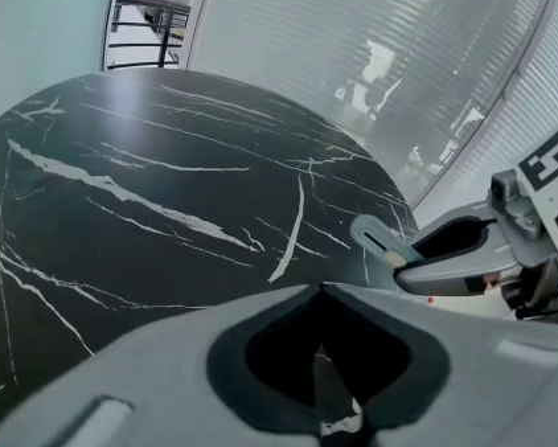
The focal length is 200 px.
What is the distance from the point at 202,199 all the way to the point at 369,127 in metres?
0.59

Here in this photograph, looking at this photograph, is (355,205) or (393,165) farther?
(393,165)

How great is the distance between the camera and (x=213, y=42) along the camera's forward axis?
58.5 cm

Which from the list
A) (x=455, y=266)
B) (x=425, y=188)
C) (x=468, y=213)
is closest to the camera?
(x=455, y=266)

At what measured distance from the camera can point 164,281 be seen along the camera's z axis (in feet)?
0.51

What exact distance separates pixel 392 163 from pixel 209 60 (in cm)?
82.3

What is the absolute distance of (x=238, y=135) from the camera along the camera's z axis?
332 millimetres

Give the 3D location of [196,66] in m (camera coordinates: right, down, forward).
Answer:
(-0.379, -0.630, 0.672)

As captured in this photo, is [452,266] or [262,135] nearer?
[452,266]

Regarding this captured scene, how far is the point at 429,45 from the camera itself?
330 mm

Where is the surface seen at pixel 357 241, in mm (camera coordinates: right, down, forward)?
(71, 18, 173)

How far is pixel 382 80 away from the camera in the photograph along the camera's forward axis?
1.501 ft

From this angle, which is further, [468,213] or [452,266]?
[468,213]

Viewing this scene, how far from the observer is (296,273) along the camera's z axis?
19.5cm

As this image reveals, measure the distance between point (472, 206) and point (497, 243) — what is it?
0.220 ft

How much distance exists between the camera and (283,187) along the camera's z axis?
0.28 metres

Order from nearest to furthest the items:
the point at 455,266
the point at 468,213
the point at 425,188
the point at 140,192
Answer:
the point at 455,266, the point at 468,213, the point at 140,192, the point at 425,188

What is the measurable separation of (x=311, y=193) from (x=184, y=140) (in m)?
0.21

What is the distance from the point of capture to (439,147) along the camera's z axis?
49.8cm

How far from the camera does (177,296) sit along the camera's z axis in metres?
0.15

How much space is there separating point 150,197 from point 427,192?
31.71 inches

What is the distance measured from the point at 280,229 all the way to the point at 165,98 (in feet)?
1.21

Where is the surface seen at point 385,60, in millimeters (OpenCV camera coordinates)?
(304, -492, 417)
